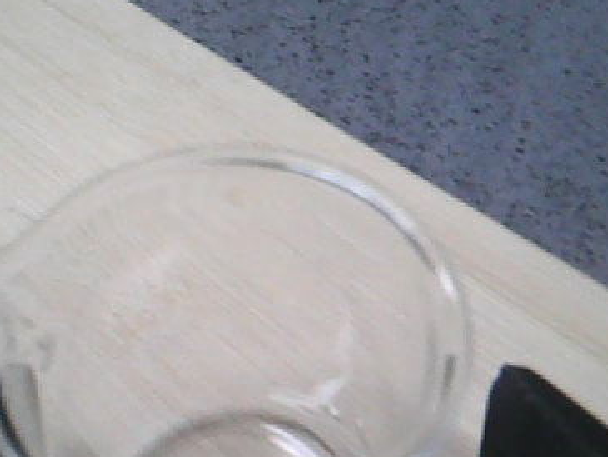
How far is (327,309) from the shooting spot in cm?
15.7

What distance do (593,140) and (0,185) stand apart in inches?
6.06

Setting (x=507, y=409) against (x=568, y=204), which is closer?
(x=507, y=409)

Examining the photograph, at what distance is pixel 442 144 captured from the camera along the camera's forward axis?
0.22 m

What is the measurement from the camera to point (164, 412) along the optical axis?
5.56 inches

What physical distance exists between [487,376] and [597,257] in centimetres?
6.1

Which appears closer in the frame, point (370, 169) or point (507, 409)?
point (507, 409)

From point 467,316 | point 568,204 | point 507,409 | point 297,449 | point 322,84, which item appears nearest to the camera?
point 507,409

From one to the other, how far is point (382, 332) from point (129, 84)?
0.308 ft

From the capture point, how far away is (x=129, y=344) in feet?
0.49

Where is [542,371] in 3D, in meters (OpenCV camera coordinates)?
(0.043, 0.026, 0.152)

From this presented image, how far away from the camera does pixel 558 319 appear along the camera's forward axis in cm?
16.1

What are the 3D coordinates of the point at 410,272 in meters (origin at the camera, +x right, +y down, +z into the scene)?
(0.021, 0.009, 0.165)

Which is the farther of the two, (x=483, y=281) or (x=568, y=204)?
(x=568, y=204)

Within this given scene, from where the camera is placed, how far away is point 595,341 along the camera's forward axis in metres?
0.16

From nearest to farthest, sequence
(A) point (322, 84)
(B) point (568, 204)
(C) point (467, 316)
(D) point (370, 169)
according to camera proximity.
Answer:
1. (C) point (467, 316)
2. (D) point (370, 169)
3. (B) point (568, 204)
4. (A) point (322, 84)

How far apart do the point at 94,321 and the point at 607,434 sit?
0.09 m

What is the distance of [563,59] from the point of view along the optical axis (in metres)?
0.25

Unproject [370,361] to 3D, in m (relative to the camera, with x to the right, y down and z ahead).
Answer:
(0.012, 0.024, 0.150)

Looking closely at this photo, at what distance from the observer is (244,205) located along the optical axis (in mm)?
174

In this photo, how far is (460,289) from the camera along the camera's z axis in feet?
0.54

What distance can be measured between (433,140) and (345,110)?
26 mm

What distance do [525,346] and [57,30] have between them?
14.4cm
